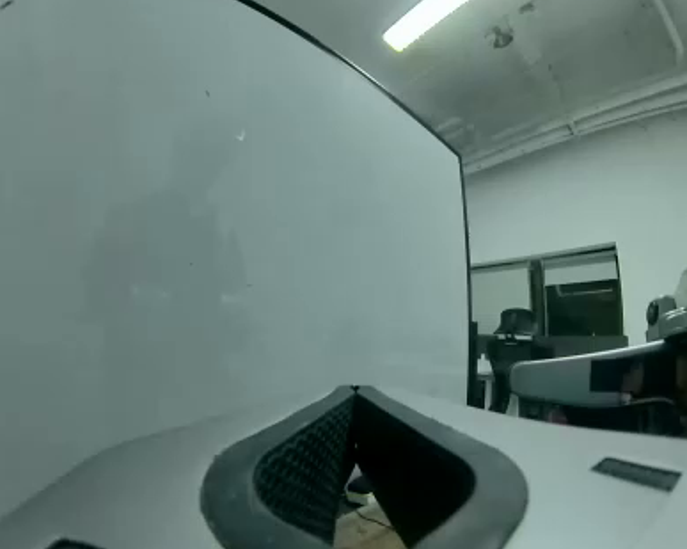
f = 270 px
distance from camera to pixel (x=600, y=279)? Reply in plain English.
Pixel (x=600, y=279) sits 91 inches from the camera.

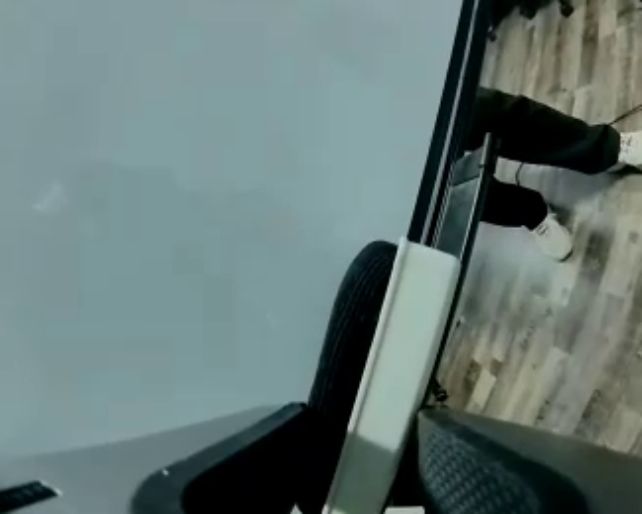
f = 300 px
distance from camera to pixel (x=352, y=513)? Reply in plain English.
Pixel (x=352, y=513) sits 3 inches from the camera.

